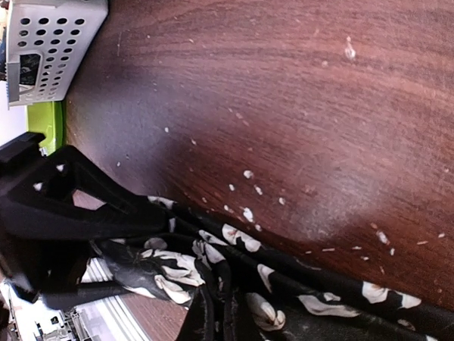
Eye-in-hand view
Q1. To look directly at the green tray at (44, 115), should a person sharing the camera's viewpoint turn left or right?
A1. Left.

Q2. Which half of the photo, right or left, would you crop off to keep the part of the white basket at (56, 28)?
A2. Right.

